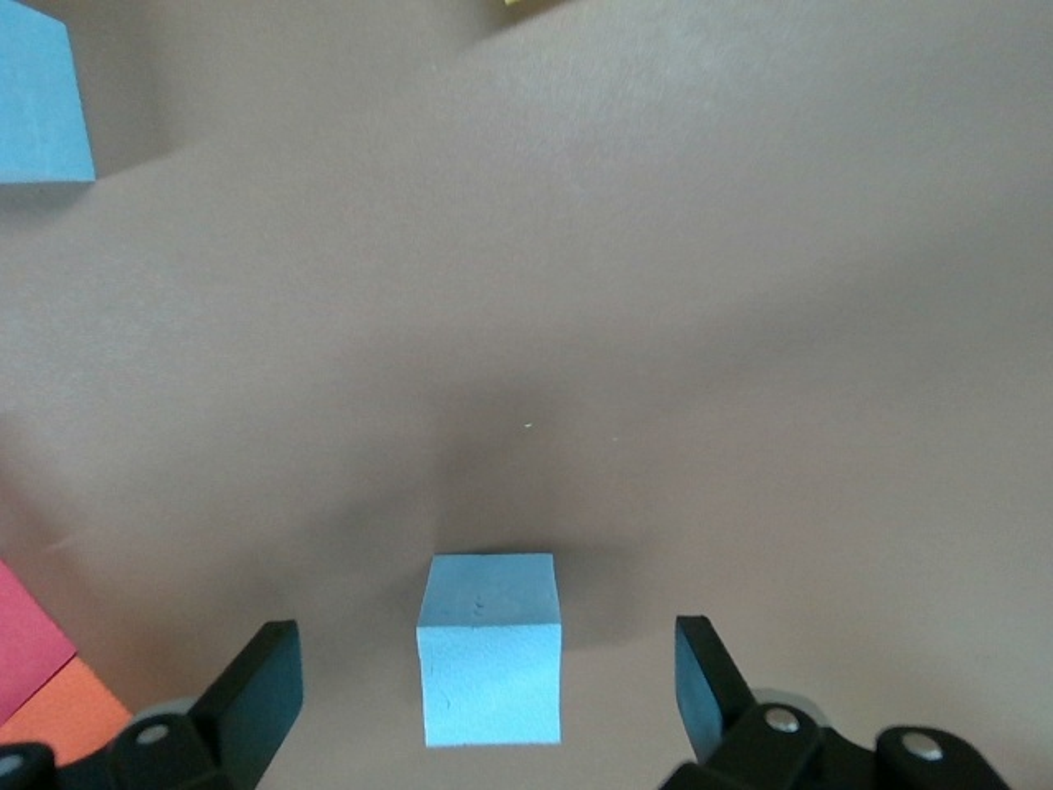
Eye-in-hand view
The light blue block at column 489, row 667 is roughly 5.9cm across.
